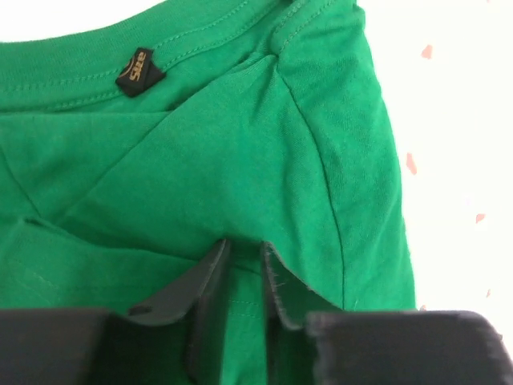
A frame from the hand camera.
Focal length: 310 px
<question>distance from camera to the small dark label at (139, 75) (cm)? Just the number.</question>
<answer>12.3</answer>
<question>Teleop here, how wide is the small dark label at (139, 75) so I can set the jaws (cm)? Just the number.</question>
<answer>1.6</answer>
